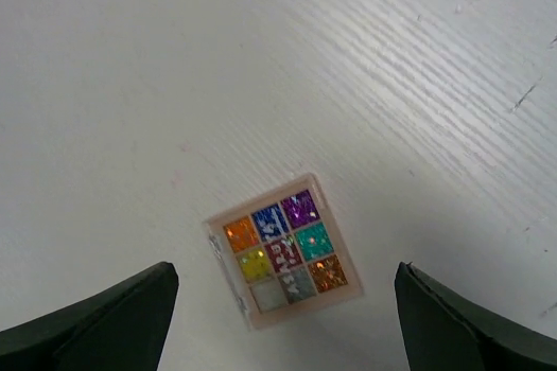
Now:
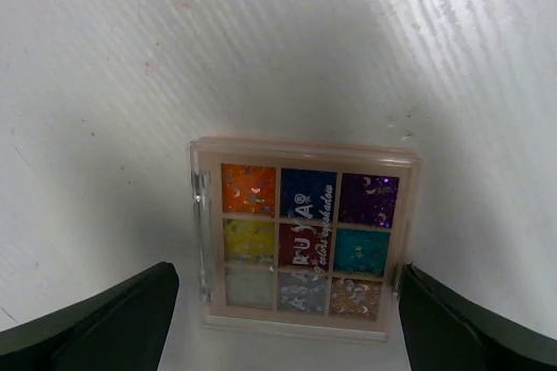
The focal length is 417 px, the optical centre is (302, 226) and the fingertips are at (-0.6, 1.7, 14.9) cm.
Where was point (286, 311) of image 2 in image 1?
[295, 302]
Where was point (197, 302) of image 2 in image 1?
[241, 318]
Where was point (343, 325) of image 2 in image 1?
[332, 296]
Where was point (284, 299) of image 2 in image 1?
[290, 294]
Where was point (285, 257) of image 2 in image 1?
[277, 266]
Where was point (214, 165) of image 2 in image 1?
[220, 229]
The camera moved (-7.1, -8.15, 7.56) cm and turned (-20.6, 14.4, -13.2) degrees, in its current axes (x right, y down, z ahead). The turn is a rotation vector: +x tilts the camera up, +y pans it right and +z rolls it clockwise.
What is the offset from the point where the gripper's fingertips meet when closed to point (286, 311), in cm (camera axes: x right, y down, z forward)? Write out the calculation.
In image 1: (295, 302)
Lens distortion: small
With the camera's turn undone = (295, 302) rotated by (20.6, -14.4, 13.2) degrees = (187, 135)
Parallax in y = 135 - 311 = -176 px
Pixels from centre = 135 - 226 = -91 px
Depth = (focal length * move down - pixels from centre * move ahead) / parallax = (417 * (-8.15) - (-91) * 7.56) / (-176) = (-3398.55 - (-687.96)) / (-176) = -2710.59 / (-176) = 15.4 cm
Right of the camera = (x - centre x) * depth / focal length = (286 - 302) * 15.4 / 417 = -0.6 cm
Down from the camera = (y - centre y) * depth / focal length = (311 - 226) * 15.4 / 417 = 3.1 cm
Offset = (right, down, depth) - fingertips = (-0.6, 3.1, 15.4) - (-0.6, 1.7, 14.9) = (0.0, 1.4, 0.5) cm
Between the fingers? maybe
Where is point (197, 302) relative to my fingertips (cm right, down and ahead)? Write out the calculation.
In image 1: (241, 318)
Lens distortion: small
With the camera's turn undone = (241, 318) rotated by (20.6, -14.4, 13.2) degrees = (125, 137)
Parallax in y = 137 - 302 = -165 px
Pixels from centre = 137 - 226 = -89 px
Depth = (focal length * move down - pixels from centre * move ahead) / parallax = (417 * (-8.15) - (-89) * 7.56) / (-165) = (-3398.55 - (-672.84)) / (-165) = -2725.71 / (-165) = 16.5 cm
Right of the camera = (x - centre x) * depth / focal length = (197 - 302) * 16.5 / 417 = -4.2 cm
Down from the camera = (y - centre y) * depth / focal length = (302 - 226) * 16.5 / 417 = 3.0 cm
Offset = (right, down, depth) - fingertips = (-4.2, 3.0, 16.5) - (-0.6, 1.7, 14.9) = (-3.6, 1.3, 1.6) cm
Between the fingers? no
